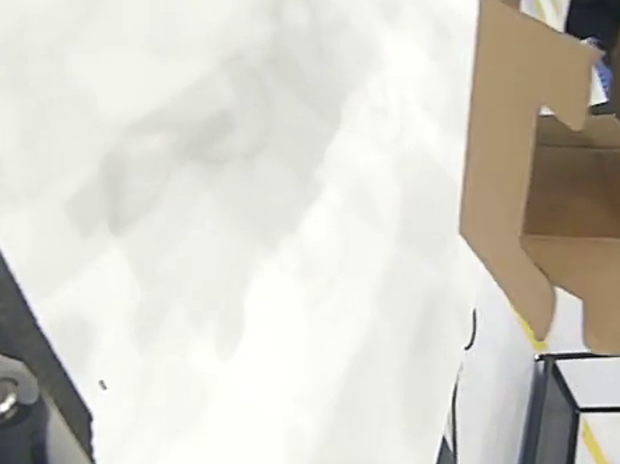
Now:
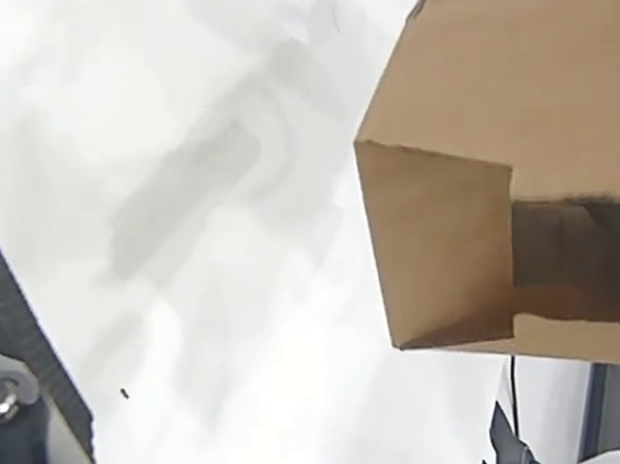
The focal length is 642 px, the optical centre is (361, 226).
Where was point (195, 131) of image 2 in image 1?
[183, 136]
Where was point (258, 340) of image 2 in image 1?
[230, 343]
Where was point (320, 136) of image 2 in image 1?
[298, 151]
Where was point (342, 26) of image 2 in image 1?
[322, 48]
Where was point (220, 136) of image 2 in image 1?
[206, 143]
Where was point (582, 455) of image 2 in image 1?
out of view
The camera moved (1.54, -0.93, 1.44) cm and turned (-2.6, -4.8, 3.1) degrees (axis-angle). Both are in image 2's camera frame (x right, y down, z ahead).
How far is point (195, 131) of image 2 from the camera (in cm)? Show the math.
Same point in image 1: (183, 136)
Lens distortion: small
With the camera's turn undone = (183, 136) rotated by (2.6, 4.8, -3.1) degrees = (233, 116)
Disparity in x = 233 - 195 = 38 px
Pixels from centre = 233 - 361 = -128 px
Depth = (focal length × move right - pixels from centre × move ahead) / disparity = (642 × 1.54 - (-128) × 1.44) / 38 = (988.68 - (-184.32)) / 38 = 1173 / 38 = 30.9 cm
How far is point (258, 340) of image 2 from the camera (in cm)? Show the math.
Same point in image 1: (230, 343)
Lens distortion: small
With the camera's turn undone = (230, 343) rotated by (2.6, 4.8, -3.1) degrees = (292, 317)
Disparity in x = 292 - 258 = 34 px
Pixels from centre = 292 - 361 = -69 px
Depth = (focal length × move right - pixels from centre × move ahead) / disparity = (642 × 1.54 - (-69) × 1.44) / 34 = (988.68 - (-99.36)) / 34 = 1088.04 / 34 = 32.0 cm
